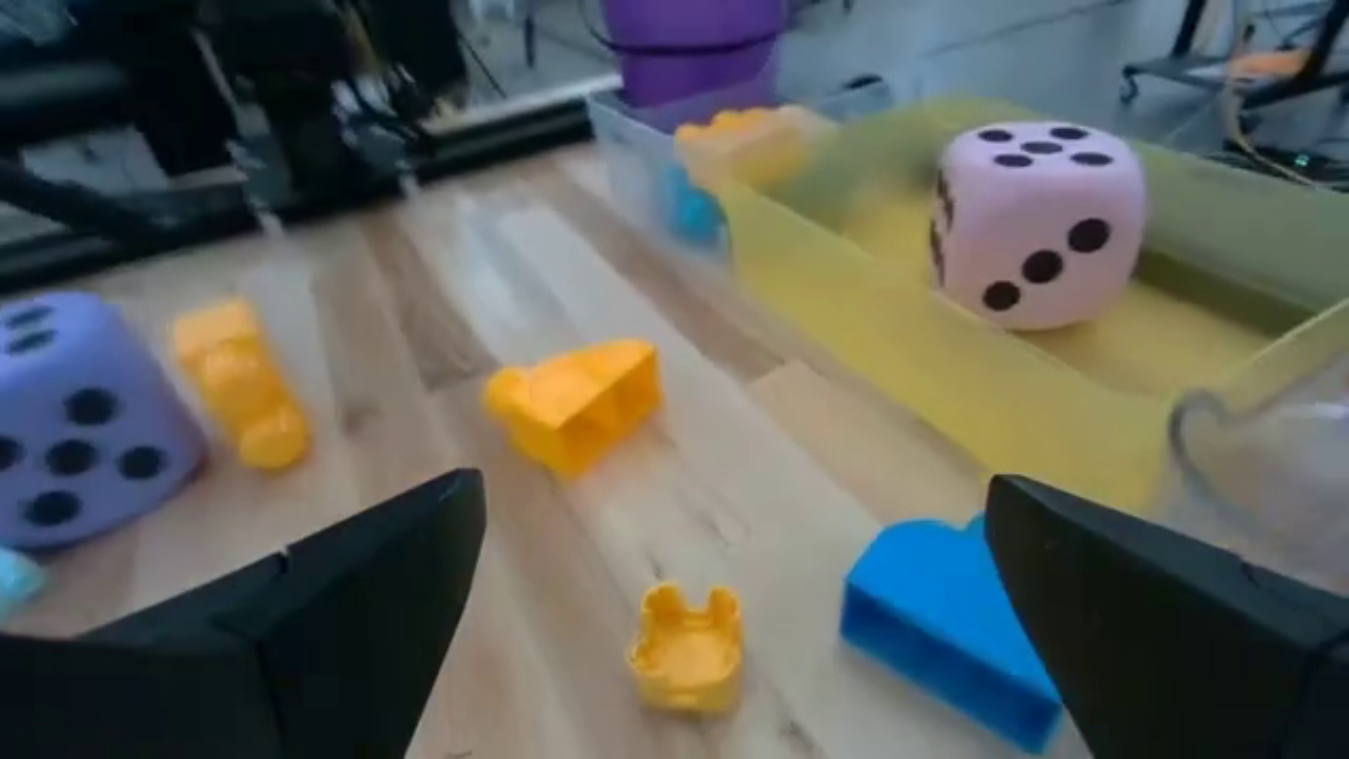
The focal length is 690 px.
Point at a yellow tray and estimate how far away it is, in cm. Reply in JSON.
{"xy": [1050, 401], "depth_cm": 22.9}
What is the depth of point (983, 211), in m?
0.306
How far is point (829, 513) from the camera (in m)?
0.266
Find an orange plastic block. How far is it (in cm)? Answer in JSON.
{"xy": [570, 403], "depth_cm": 28.3}
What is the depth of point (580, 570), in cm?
25.6
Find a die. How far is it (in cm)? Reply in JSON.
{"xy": [1042, 188], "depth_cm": 29.4}
